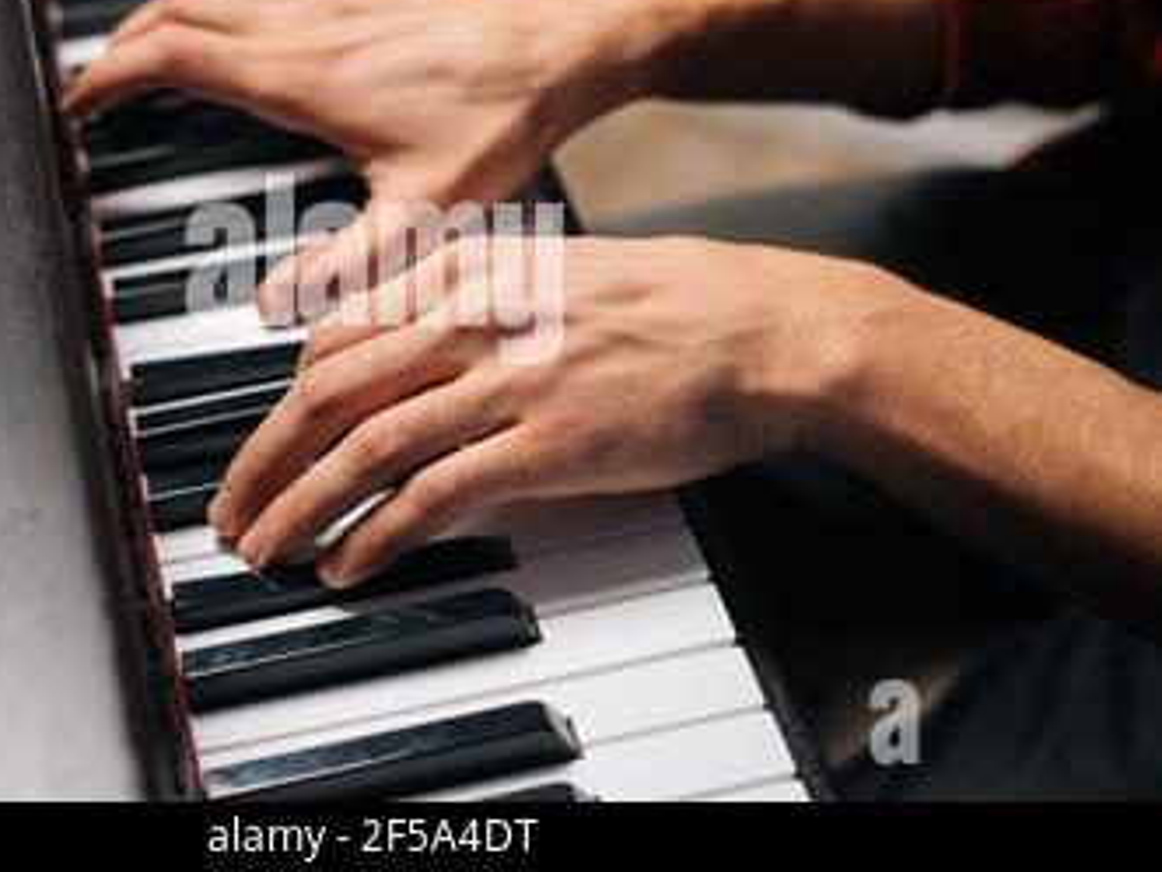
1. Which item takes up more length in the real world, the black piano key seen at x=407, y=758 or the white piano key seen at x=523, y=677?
Taking the black piano key seen at x=407, y=758 and the white piano key seen at x=523, y=677 at their real sizes, the bigger is the white piano key.
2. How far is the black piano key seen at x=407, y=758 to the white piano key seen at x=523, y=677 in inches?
The segment joining the black piano key seen at x=407, y=758 and the white piano key seen at x=523, y=677 has a length of 1.6 inches.
